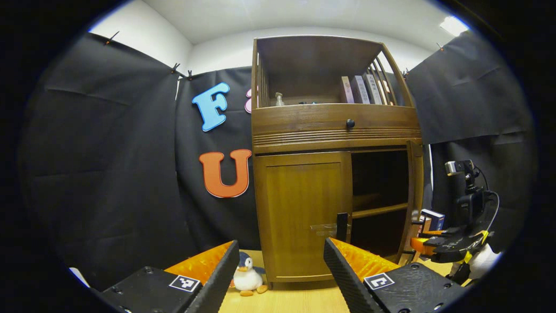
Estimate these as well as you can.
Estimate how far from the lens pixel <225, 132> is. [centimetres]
Roughly 94.8 centimetres from the viewpoint.
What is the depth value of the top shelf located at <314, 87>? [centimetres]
That's 82.7 centimetres.
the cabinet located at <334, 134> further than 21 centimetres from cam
Yes
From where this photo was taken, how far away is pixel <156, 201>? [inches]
Roughly 26.6 inches.
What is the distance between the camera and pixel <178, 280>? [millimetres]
About 57 millimetres.
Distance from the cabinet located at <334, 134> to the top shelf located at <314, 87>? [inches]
I get 20.8 inches.
